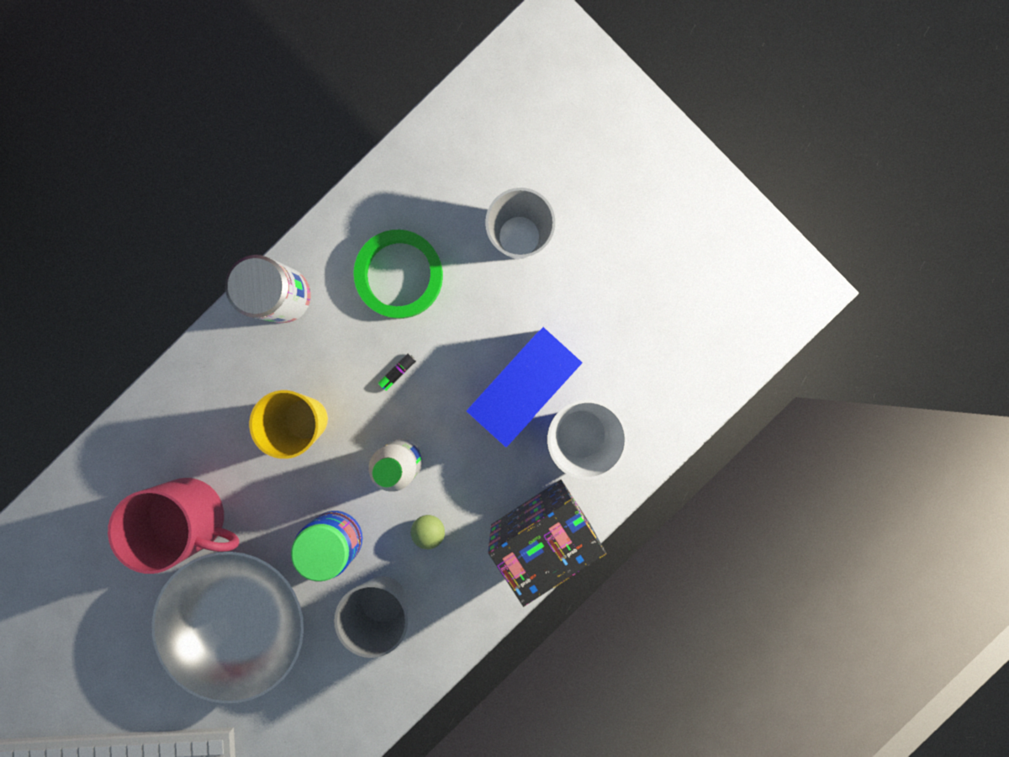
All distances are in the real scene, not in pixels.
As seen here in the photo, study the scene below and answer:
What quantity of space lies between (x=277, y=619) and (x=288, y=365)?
30.0cm

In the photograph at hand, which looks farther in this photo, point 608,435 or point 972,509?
point 608,435

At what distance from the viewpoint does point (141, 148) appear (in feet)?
5.98

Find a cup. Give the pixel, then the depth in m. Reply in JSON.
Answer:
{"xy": [372, 617], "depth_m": 1.087}

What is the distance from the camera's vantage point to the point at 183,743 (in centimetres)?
107.7

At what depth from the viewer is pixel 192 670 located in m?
1.06

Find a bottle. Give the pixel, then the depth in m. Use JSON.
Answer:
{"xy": [395, 465], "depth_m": 0.953}

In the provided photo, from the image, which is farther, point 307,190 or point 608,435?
point 307,190

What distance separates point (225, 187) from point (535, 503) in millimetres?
1110

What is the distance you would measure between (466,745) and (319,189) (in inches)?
42.92

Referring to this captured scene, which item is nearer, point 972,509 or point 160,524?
point 972,509

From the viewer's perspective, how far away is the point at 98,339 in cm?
182.6

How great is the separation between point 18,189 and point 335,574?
1.28 metres

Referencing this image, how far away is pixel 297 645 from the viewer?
1046mm

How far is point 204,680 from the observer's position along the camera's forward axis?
3.477 ft

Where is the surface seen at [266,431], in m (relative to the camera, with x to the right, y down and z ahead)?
(-0.263, 0.058, 1.021)

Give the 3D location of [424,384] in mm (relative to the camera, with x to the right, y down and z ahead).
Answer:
(-95, 7, 1089)

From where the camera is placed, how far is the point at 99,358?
1.83 meters

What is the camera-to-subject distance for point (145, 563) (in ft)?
3.29
